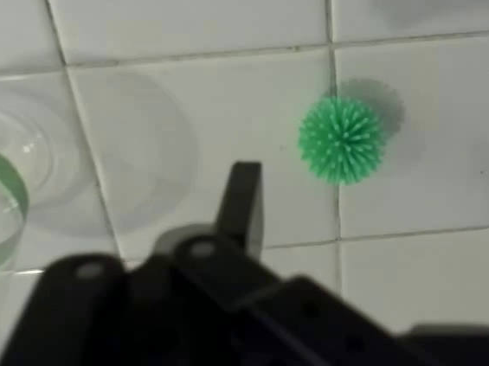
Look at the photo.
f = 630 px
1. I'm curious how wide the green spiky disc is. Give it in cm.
Maybe 3.8 centimeters.
